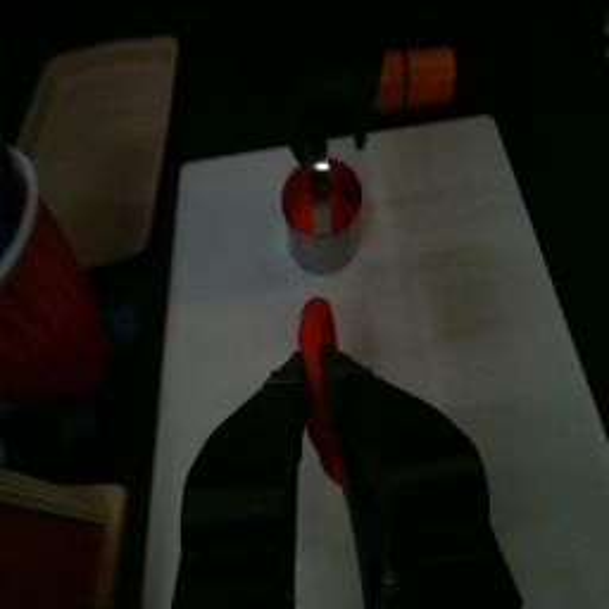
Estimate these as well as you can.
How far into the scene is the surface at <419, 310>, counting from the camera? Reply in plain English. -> The range from the camera to the surface at <419, 310> is 0.290 m.
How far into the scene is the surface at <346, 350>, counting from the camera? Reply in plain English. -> The range from the camera to the surface at <346, 350> is 0.286 m.
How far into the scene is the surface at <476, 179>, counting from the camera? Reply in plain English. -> The range from the camera to the surface at <476, 179> is 0.329 m.
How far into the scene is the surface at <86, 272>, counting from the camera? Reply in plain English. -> The range from the camera to the surface at <86, 272> is 0.342 m.
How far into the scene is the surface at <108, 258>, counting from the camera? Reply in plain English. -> The range from the camera to the surface at <108, 258> is 0.348 m.
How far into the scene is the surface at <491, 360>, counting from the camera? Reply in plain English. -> The range from the camera to the surface at <491, 360> is 0.268 m.
